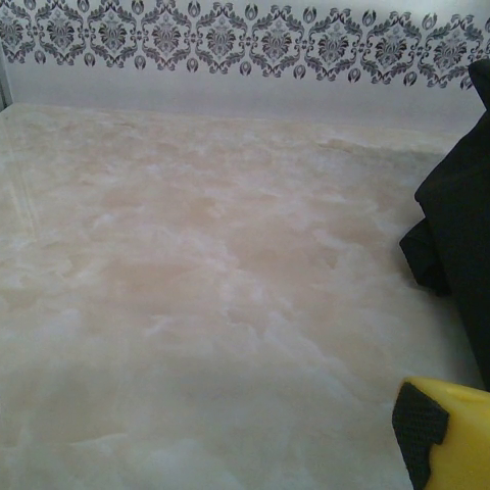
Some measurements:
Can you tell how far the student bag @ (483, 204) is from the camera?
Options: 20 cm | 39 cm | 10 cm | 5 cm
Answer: 20 cm
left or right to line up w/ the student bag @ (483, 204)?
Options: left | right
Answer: right
